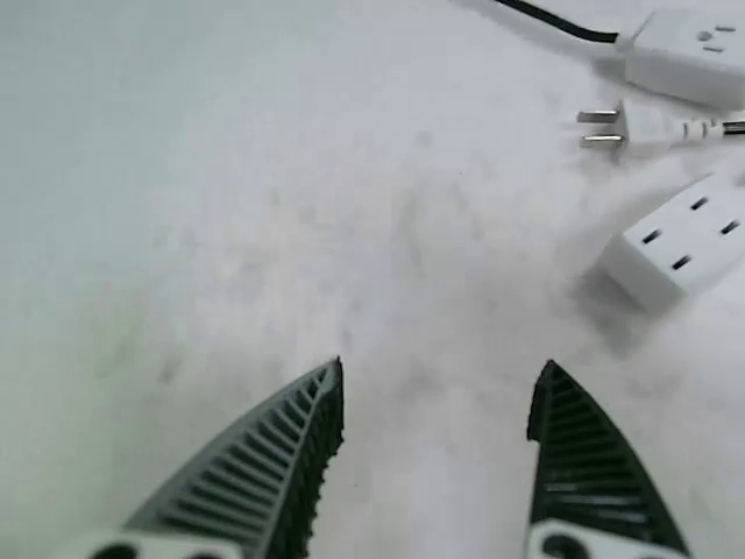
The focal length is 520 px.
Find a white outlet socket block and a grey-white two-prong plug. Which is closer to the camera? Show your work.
White outlet socket block: at (681, 247), depth ≈ 17.7 cm
Grey-white two-prong plug: at (637, 128), depth ≈ 21.4 cm
Compare the depths: 17.7 < 21.4
Closer to the camera: white outlet socket block
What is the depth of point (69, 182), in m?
0.269
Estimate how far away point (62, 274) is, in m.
0.241
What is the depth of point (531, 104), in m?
0.237
